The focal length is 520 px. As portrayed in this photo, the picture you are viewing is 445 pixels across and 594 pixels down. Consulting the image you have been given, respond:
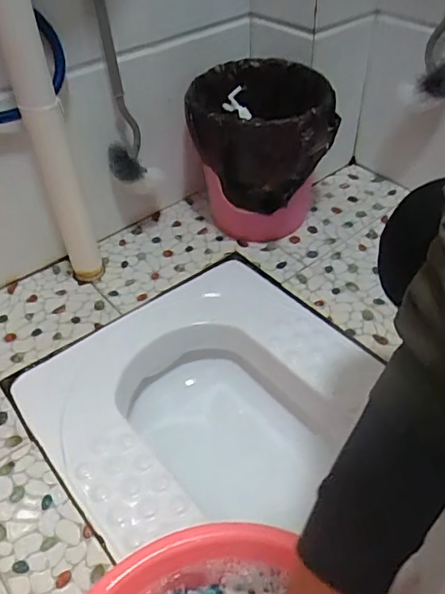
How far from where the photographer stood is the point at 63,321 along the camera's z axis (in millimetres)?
814

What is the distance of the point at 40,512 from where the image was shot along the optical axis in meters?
0.59

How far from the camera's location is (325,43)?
89.6 centimetres

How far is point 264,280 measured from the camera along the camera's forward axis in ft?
2.90

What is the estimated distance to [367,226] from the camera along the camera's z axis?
970 mm

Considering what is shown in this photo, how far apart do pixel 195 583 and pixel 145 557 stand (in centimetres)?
5.2

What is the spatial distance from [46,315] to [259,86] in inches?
21.79

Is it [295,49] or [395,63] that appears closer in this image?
[395,63]

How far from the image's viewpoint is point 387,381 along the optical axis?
1.244 ft

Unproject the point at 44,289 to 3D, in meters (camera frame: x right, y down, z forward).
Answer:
(-0.297, -0.013, 0.866)

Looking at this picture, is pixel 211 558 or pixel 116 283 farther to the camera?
pixel 116 283

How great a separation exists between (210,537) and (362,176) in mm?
825

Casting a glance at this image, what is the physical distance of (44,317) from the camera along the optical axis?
81.8cm

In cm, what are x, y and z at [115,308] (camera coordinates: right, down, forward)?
(-17.1, 1.9, 83.2)

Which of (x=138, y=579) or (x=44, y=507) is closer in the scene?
(x=138, y=579)

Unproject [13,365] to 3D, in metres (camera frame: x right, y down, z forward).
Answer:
(-0.302, 0.100, 0.748)

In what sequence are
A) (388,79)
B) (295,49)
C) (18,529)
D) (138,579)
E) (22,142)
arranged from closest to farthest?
(138,579) → (18,529) → (22,142) → (388,79) → (295,49)

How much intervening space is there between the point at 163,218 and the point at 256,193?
0.795ft

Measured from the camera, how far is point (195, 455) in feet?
2.69

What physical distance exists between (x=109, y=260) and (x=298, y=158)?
0.37m

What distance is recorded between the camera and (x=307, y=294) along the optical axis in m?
0.85

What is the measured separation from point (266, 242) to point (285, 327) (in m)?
0.21

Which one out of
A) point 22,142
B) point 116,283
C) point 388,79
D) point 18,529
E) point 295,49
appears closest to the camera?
point 18,529
